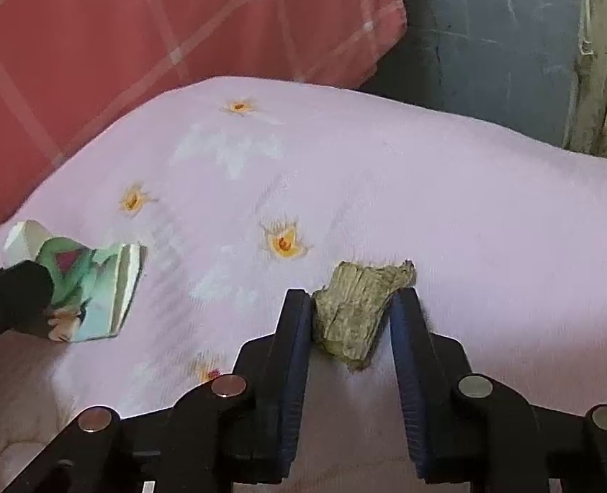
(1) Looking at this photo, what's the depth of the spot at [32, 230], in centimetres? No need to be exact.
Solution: 14 centimetres
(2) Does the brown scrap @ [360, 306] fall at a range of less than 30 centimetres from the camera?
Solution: yep
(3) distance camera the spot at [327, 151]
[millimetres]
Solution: 156 millimetres
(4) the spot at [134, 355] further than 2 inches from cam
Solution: yep
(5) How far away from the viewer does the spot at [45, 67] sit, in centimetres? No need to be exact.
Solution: 20 centimetres
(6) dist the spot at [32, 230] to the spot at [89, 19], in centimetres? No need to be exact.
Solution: 14 centimetres
